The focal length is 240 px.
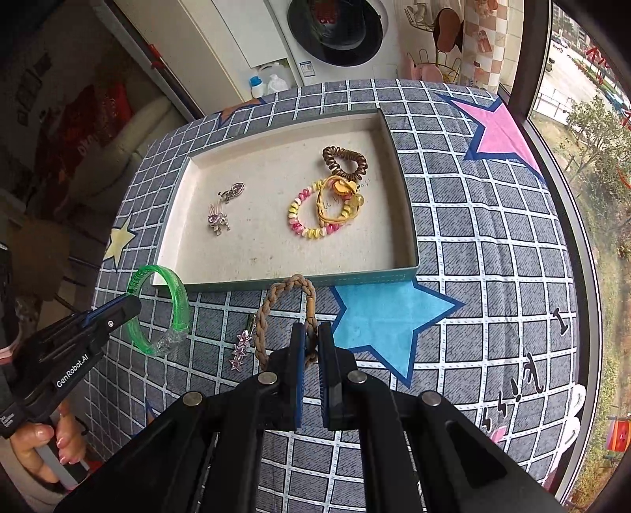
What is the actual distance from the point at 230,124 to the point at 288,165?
195 millimetres

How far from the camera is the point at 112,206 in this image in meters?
1.139

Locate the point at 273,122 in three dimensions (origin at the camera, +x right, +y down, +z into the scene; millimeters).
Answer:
(-56, -235, 335)

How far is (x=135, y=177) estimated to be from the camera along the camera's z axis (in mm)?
422

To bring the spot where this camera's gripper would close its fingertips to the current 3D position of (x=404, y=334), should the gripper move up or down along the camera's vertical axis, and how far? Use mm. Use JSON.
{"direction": "down", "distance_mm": 20}

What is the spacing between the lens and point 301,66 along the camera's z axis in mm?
1010

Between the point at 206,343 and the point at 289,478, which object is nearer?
the point at 289,478

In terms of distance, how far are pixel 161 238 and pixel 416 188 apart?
1.026 feet

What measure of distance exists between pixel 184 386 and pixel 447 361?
277 mm

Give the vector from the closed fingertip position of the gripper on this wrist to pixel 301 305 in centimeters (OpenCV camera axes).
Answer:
(-0.8, -0.3, 9.9)

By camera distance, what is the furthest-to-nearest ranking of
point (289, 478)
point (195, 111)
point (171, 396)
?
1. point (195, 111)
2. point (171, 396)
3. point (289, 478)

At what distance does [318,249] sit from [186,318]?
0.137 m

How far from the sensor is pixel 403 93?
11.27 inches

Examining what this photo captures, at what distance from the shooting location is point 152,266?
6.76 inches

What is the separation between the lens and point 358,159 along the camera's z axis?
0.236 m

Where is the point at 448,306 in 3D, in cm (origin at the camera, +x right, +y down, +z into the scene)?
(12.4, 3.3, 18.9)

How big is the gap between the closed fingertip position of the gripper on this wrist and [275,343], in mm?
104

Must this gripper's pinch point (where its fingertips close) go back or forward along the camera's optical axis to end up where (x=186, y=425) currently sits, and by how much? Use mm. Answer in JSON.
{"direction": "back", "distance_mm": 80}

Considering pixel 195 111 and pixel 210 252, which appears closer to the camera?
pixel 210 252

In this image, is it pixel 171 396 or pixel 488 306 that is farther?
pixel 171 396

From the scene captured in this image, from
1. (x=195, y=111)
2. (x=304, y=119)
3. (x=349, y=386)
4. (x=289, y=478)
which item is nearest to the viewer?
(x=349, y=386)

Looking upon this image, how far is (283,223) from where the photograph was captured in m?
0.257

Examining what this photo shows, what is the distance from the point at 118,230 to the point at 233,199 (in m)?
0.306

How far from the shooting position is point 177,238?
29.7 cm

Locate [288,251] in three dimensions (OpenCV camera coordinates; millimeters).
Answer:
(-21, -18, 246)

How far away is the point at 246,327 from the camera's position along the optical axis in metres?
0.230

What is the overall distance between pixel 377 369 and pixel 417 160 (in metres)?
0.230
